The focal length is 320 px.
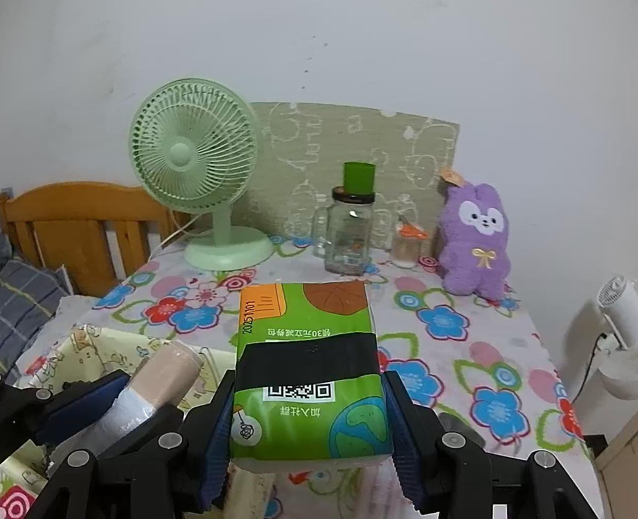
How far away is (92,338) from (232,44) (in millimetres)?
593

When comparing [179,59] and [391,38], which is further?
[179,59]

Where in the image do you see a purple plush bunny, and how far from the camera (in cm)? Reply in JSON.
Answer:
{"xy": [474, 248], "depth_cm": 49.7}

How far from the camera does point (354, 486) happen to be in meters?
0.217

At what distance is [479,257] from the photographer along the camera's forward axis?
493 mm

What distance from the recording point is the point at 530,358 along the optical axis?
0.370m

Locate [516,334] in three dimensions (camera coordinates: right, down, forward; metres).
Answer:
(0.308, 0.107, 0.420)

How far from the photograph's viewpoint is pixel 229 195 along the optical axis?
47.1 centimetres

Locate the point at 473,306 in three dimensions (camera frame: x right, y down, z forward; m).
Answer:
(0.256, 0.072, 0.483)

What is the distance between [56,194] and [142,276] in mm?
562

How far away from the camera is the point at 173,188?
1.451ft

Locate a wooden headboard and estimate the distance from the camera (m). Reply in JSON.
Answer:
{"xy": [74, 222], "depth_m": 0.738}

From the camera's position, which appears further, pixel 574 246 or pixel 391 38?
pixel 574 246

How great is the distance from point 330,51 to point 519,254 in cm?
56.9

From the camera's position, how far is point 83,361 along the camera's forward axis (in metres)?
0.223

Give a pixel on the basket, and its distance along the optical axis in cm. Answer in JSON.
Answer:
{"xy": [105, 352], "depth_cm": 23.5}

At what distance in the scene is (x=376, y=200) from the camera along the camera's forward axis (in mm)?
630

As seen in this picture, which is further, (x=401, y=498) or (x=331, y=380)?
(x=401, y=498)

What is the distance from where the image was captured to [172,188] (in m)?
0.442

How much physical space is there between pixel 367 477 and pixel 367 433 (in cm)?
19.3

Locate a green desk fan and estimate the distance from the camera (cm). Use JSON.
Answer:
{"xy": [198, 170], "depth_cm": 42.4}

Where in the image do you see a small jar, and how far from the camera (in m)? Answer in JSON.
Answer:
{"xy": [407, 248], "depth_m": 0.571}
